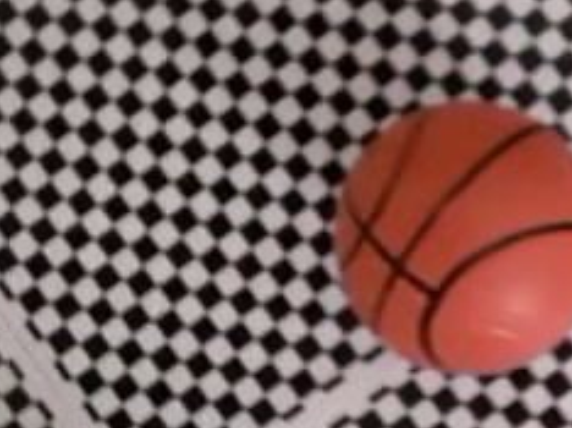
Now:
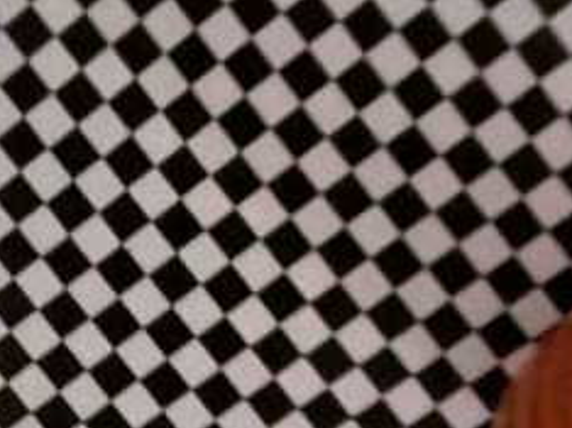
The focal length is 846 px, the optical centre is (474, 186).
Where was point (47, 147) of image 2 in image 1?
[81, 59]
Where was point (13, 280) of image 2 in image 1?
[53, 148]
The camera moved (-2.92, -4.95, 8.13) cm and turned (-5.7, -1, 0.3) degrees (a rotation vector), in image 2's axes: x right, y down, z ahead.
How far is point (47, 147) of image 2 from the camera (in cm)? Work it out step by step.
Match in image 1: (81, 59)
Lens distortion: small
Without the rotation = (81, 59) rotated by (5.7, 1, -0.3) degrees = (90, -25)
Shift in y = -25 - 147 = -172 px
Pixels from centre = -25 - 186 = -211 px
Depth = (focal length * move down - pixels from centre * move ahead) / shift = (846 * (-4.95) - (-211) * 8.13) / (-172) = (-4187.7 - (-1715.43)) / (-172) = -2472.27 / (-172) = 14.4 cm
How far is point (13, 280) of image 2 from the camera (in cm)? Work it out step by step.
Match in image 1: (53, 148)
Lens distortion: small
Without the rotation = (53, 148) rotated by (5.7, 1, -0.3) degrees = (67, 66)
Shift in y = 66 - 280 = -214 px
Pixels from centre = 66 - 186 = -120 px
Depth = (focal length * move down - pixels from centre * move ahead) / shift = (846 * (-4.95) - (-120) * 8.13) / (-214) = (-4187.7 - (-975.6)) / (-214) = -3212.1 / (-214) = 15.0 cm
